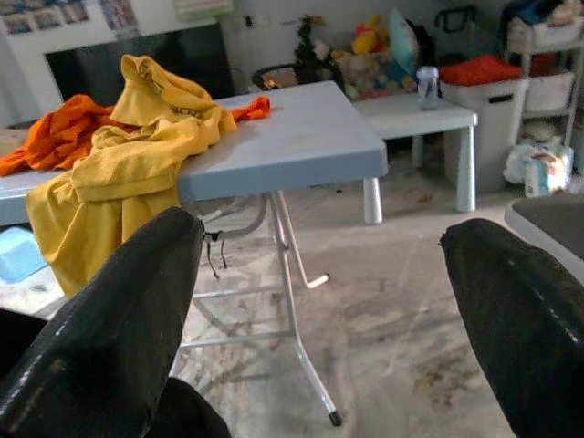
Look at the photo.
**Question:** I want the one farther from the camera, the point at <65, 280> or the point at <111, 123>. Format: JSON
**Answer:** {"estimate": "point at <111, 123>"}

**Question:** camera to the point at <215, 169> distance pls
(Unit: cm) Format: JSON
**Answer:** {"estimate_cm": 49.6}

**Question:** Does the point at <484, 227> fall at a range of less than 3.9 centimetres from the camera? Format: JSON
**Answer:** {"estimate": false}

